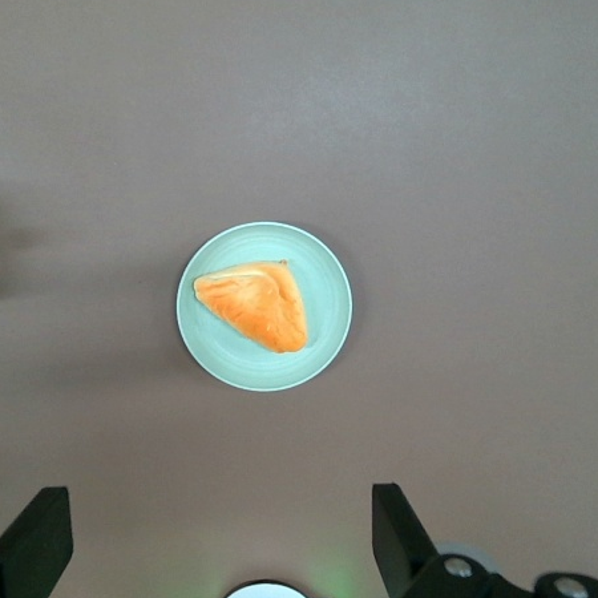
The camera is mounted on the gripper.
How far to go forward till I'm level with the triangular orange pastry at <254, 297>? Answer: 0.407 m
Say the move that gets the fingers lined up with the triangular orange pastry at <254, 297>. Answer: right: 0.003 m, then up: 0.010 m
